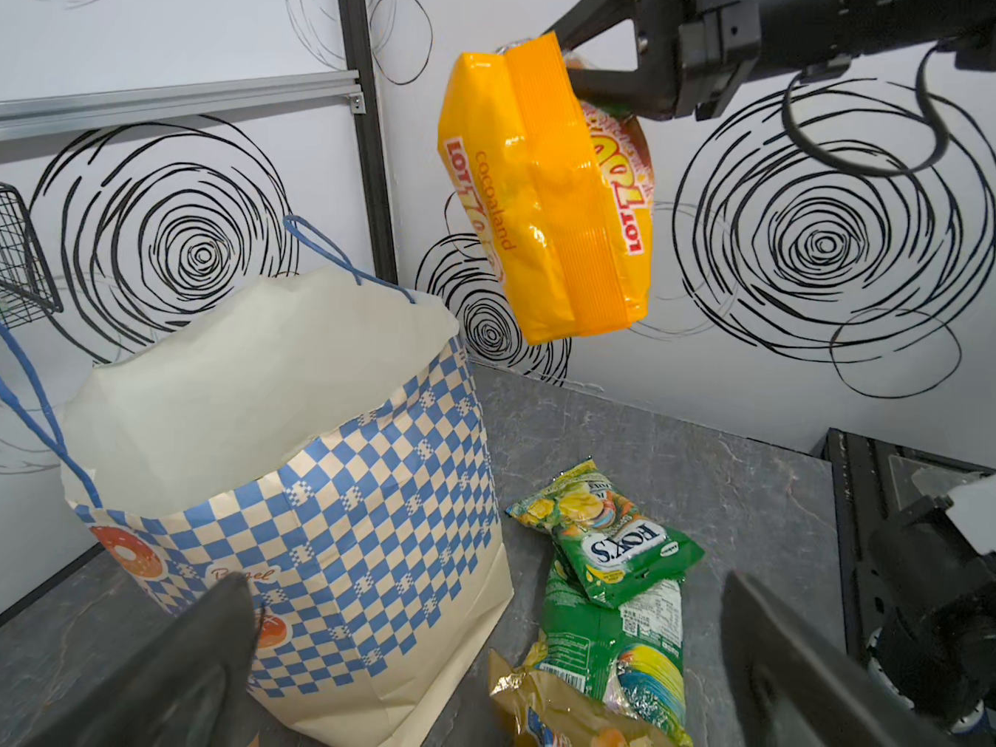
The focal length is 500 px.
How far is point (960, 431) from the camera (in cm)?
58.6
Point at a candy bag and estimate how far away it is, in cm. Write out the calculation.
Location: (620, 548)
Edges: (556, 479), (654, 583)
Size in pixels = √((654 − 556)² + (583 − 479)²) = 143 px
Actual size ≈ 14.4 cm
Distance = focal length × actual size / size in pixels = 500 × 14.4 / 143 = 50.3 cm
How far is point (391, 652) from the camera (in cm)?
32.4
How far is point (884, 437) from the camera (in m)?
0.629
